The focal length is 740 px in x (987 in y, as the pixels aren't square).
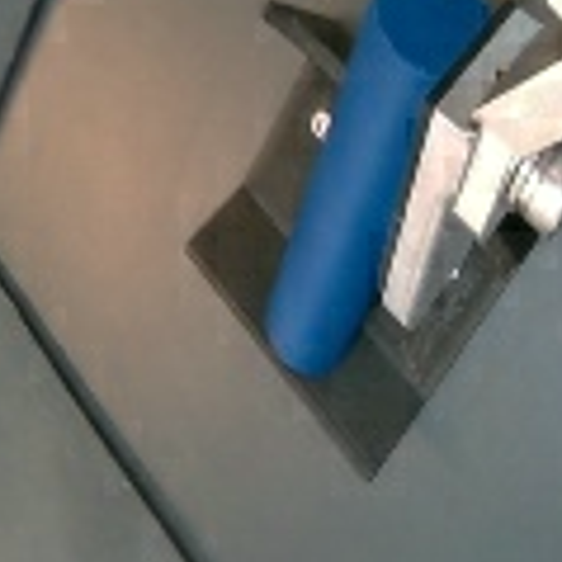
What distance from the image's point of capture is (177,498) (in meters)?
0.424

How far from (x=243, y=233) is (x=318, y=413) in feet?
0.250

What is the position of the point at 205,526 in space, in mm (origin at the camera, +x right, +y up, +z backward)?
(-43, -103, -418)

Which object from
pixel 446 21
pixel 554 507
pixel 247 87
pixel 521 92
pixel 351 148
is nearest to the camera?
pixel 521 92

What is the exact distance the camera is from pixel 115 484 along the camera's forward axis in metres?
0.425

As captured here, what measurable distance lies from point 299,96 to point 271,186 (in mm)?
37

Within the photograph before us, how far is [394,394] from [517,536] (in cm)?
7.2

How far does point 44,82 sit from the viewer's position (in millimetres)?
429

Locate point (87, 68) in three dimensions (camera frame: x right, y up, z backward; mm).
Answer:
(-112, 93, -416)

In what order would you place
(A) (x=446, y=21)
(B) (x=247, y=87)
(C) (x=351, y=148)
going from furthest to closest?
(B) (x=247, y=87), (C) (x=351, y=148), (A) (x=446, y=21)

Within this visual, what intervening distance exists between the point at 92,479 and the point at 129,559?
0.041 metres

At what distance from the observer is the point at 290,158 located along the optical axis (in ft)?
1.194

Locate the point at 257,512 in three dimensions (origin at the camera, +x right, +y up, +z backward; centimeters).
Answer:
(-1.3, -9.3, -40.3)

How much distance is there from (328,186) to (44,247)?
0.784ft

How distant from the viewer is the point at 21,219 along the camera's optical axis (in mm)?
450

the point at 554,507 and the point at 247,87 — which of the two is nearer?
the point at 554,507

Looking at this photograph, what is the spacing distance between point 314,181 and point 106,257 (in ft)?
0.609

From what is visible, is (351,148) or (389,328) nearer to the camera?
(351,148)

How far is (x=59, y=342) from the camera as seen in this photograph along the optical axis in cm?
45.4

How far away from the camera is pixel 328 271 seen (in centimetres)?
29.0

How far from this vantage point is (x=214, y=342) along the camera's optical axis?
401 millimetres

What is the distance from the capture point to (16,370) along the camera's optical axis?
1.441 feet

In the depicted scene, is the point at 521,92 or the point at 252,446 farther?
the point at 252,446
